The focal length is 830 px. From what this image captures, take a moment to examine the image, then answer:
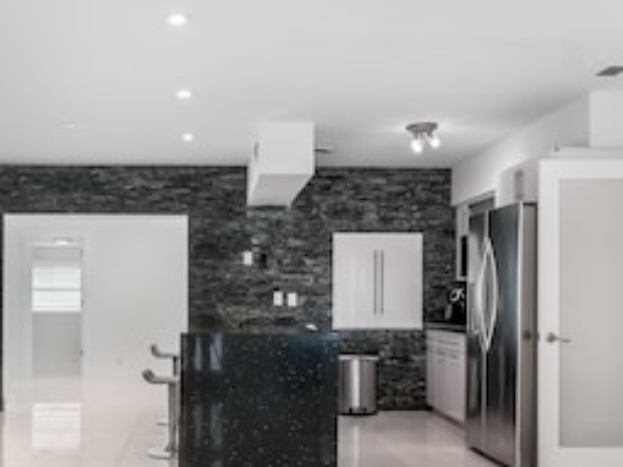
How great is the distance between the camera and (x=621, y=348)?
5604 mm

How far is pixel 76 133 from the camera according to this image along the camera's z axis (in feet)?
23.0

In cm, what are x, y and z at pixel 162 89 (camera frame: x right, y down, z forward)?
(-101, -96, 560)

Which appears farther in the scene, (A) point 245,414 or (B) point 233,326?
(B) point 233,326

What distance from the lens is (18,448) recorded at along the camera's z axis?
6.25 metres

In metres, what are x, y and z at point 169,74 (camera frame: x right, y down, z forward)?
(-0.90, -0.99, 5.23)

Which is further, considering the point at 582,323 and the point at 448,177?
the point at 448,177

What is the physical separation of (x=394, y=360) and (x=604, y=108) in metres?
3.81

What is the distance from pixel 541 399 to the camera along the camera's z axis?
557 centimetres

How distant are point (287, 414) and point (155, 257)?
4.74 metres

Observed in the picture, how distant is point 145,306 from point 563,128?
206 inches

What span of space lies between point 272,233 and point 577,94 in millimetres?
3696

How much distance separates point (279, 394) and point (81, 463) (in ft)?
5.24

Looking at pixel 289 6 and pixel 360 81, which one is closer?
pixel 289 6

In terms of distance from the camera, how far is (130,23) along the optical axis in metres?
4.25

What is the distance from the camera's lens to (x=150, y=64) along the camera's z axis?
197 inches

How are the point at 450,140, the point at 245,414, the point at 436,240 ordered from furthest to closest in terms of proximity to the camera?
the point at 436,240
the point at 450,140
the point at 245,414

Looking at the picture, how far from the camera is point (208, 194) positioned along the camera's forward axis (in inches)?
343

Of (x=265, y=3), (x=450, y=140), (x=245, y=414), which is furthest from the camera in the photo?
(x=450, y=140)

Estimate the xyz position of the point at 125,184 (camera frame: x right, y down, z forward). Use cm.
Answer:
(-196, -50, 861)

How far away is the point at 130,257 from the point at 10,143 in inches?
101

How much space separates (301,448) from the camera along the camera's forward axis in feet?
17.4

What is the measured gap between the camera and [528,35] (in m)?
4.64
